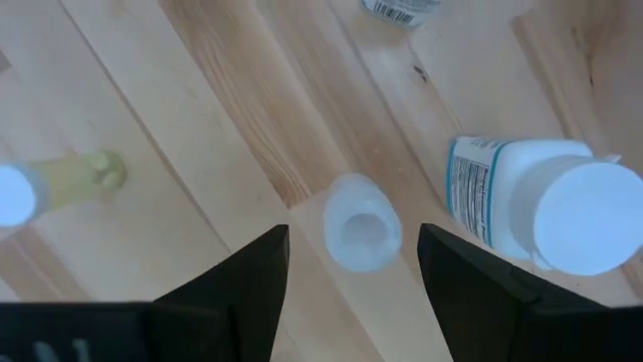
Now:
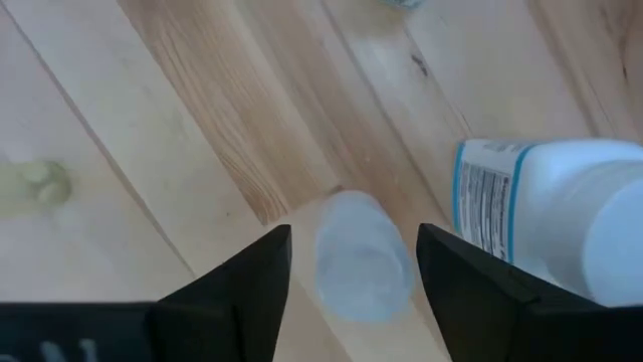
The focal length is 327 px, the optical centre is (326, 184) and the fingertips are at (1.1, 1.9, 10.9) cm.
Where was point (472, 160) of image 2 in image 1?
[462, 154]
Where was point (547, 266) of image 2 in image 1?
[514, 235]
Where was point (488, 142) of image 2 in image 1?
[475, 139]
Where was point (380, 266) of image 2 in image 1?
[376, 228]
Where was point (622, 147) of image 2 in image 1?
[573, 145]
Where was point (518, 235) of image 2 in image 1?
[495, 213]
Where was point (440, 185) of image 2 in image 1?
[436, 174]
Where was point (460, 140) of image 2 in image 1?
[453, 137]
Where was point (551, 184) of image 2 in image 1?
[518, 173]
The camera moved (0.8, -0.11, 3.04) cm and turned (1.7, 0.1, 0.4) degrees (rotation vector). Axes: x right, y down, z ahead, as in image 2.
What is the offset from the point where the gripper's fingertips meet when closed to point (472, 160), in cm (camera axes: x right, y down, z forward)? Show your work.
In image 1: (462, 154)
Lens distortion: small
With the camera's turn undone = (462, 154) rotated by (-1.7, -0.1, -0.4) degrees = (461, 163)
Shift in x = 461 - 472 = -11 px
Pixels from centre = 461 - 326 = 135 px
Depth = (focal length · move right - pixels from centre · move ahead) / shift = (327 · 0.8 - 135 · 3.04) / (-11) = (261.6 - 410.4) / (-11) = -148.8 / (-11) = 13.5 cm
Right of the camera = (x - centre x) · depth / focal length = (472 - 326) · 13.5 / 327 = 6.0 cm
Down from the camera = (y - centre y) · depth / focal length = (160 - 184) · 13.5 / 327 = -1.0 cm
From the fingertips = (right, down, depth) - fingertips = (6.0, -1.0, 13.5) - (1.1, 1.9, 10.9) = (4.9, -2.9, 2.6) cm
Between the fingers? no
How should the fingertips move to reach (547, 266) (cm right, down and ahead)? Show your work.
In image 1: (514, 235)
Lens distortion: small
With the camera's turn undone = (514, 235) rotated by (-1.7, -0.1, -0.4) degrees = (515, 244)
Shift in x = 515 - 547 = -32 px
Pixels from centre = 515 - 326 = 189 px
Depth = (focal length · move right - pixels from centre · move ahead) / shift = (327 · 0.8 - 189 · 3.04) / (-32) = (261.6 - 574.56) / (-32) = -312.96 / (-32) = 9.8 cm
Right of the camera = (x - centre x) · depth / focal length = (547 - 326) · 9.8 / 327 = 6.6 cm
Down from the camera = (y - centre y) · depth / focal length = (266 - 184) · 9.8 / 327 = 2.5 cm
From the fingertips = (right, down, depth) - fingertips = (6.6, 2.5, 9.8) - (1.1, 1.9, 10.9) = (5.5, 0.6, -1.1) cm
Between the fingers? no
